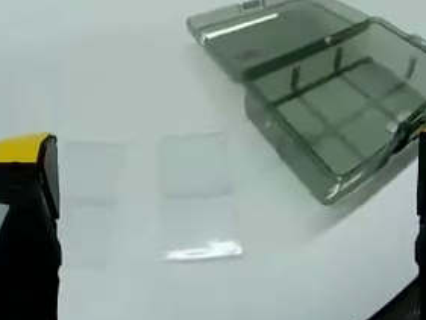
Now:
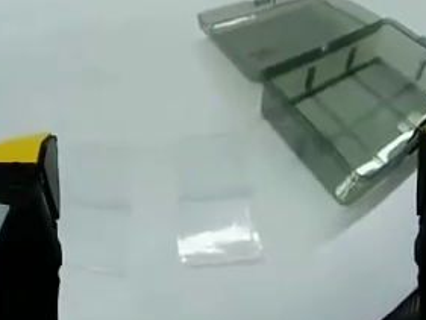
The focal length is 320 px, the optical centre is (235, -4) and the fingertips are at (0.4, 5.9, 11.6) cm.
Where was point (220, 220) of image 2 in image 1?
[206, 218]
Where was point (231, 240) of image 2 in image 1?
[216, 238]
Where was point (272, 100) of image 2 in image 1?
[255, 102]
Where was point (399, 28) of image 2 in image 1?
[387, 26]
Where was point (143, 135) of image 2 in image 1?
[133, 136]
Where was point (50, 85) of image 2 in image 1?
[48, 89]
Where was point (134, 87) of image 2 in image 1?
[125, 90]
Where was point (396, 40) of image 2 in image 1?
[385, 38]
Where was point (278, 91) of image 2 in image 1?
[259, 93]
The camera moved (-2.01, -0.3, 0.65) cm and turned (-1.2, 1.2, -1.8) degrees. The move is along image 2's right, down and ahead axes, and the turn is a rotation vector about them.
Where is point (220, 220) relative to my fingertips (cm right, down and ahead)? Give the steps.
Same point in image 1: (206, 218)
Lens distortion: too large to triangulate
Depth by eye ≈ 17.1 cm
Right of the camera ≈ -0.9 cm
Down from the camera ≈ 14.5 cm
Offset = (right, down, depth) − fingertips = (-0.9, 14.5, 17.1) − (0.4, 5.9, 11.6) = (-1.3, 8.6, 5.5) cm
Would the fingertips close on that exact spot? no
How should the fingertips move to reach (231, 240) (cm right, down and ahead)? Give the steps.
Same point in image 1: (216, 238)
Lens distortion: too large to triangulate
Depth by eye ≈ 15.8 cm
Right of the camera ≈ -0.2 cm
Down from the camera ≈ 15.3 cm
Offset = (right, down, depth) − fingertips = (-0.2, 15.3, 15.8) − (0.4, 5.9, 11.6) = (-0.6, 9.4, 4.2) cm
Would the fingertips close on that exact spot? no
